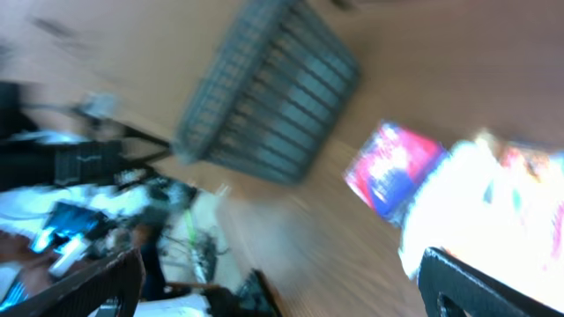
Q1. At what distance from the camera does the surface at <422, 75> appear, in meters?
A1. The surface at <422, 75> sits about 0.545 m away.

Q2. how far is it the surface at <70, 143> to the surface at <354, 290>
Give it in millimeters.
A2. Roughly 462 mm in a straight line.

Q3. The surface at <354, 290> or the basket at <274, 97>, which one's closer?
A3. Pretty sure it's the surface at <354, 290>.

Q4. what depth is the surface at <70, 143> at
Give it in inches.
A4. Approximately 13.5 in.

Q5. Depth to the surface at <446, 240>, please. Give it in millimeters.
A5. About 360 mm.

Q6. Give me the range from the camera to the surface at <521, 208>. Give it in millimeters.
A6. Its depth is about 315 mm.

